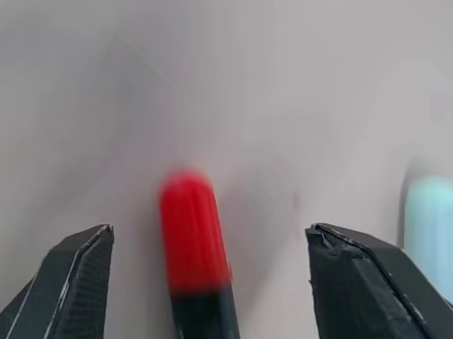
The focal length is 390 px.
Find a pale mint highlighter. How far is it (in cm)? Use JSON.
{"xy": [441, 240], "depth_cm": 15.6}
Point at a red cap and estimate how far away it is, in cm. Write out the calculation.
Position in the image: (189, 232)
Endpoints: (179, 171), (201, 292)
Span in pixels = √((201 - 179)² + (292 - 171)²) = 123 px
Actual span ≈ 3.8 cm
Depth = focal length × actual span / span in pixels = 390 × 3.8 / 123 = 12.0 cm
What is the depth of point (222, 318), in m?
0.11
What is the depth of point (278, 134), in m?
0.14
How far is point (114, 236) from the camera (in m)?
0.11
